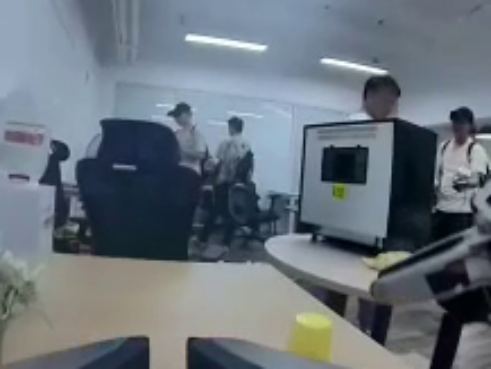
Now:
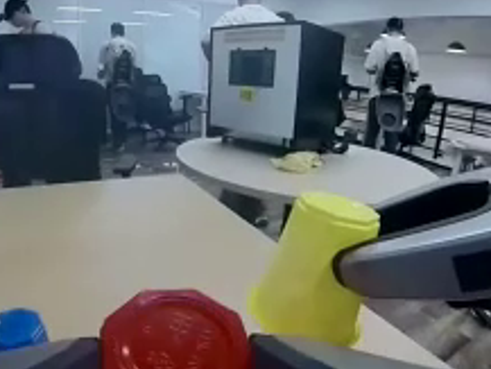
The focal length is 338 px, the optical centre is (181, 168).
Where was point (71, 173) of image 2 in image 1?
[159, 252]
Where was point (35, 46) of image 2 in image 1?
[139, 131]
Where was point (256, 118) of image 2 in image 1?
[348, 216]
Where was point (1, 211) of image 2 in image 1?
[94, 274]
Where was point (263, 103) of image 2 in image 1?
[355, 200]
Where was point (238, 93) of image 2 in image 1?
[330, 190]
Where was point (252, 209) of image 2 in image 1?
[338, 303]
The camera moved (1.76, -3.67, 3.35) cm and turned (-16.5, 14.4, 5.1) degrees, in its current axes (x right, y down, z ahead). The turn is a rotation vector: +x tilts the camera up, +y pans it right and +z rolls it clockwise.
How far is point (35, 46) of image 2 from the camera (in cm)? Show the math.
In image 1: (139, 131)
Lens distortion: too large to triangulate
Estimated depth: about 101.9 cm
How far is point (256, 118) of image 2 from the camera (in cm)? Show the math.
In image 1: (348, 216)
Lens distortion: too large to triangulate
Estimated depth: about 125.4 cm
